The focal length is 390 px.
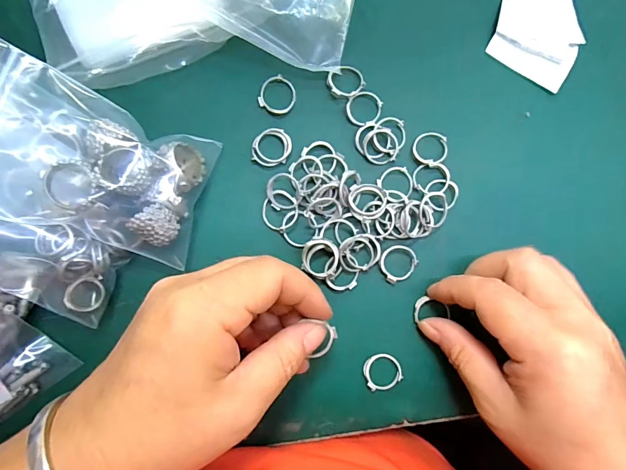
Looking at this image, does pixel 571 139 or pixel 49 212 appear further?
pixel 571 139

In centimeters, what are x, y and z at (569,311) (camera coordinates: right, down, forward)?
(12.0, 3.6, 18.1)

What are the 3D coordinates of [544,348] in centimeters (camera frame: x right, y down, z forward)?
(10.0, 4.9, 16.7)

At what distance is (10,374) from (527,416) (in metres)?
0.262

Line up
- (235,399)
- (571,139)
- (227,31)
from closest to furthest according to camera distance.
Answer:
1. (235,399)
2. (227,31)
3. (571,139)

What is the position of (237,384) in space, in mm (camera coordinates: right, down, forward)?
(-30, 59, 153)

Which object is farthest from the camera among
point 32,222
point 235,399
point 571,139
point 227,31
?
point 571,139

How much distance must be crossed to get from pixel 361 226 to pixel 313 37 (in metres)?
0.114

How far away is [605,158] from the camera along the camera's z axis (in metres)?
0.250

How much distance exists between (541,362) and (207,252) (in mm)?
178

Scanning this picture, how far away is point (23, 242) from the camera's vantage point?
19.7 centimetres

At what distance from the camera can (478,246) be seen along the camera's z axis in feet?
0.801

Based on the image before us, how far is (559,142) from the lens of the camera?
9.74 inches

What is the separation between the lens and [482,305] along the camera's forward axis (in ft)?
0.622

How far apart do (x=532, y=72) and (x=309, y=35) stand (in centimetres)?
14.1

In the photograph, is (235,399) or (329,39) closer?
(235,399)

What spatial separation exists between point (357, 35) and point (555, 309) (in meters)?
0.192

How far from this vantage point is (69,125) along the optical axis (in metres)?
0.202

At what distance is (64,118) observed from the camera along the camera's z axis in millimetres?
199

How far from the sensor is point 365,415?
228 mm

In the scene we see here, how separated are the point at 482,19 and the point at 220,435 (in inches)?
10.85

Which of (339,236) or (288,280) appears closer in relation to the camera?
(288,280)

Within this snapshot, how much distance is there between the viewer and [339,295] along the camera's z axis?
0.230 m
